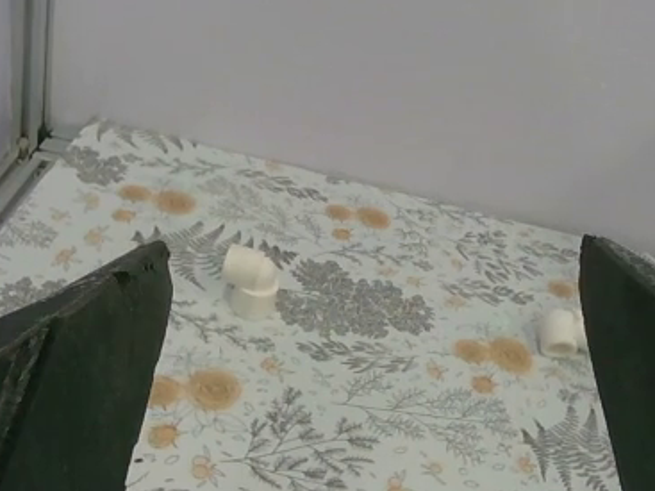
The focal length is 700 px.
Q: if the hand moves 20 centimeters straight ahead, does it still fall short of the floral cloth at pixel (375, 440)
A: no
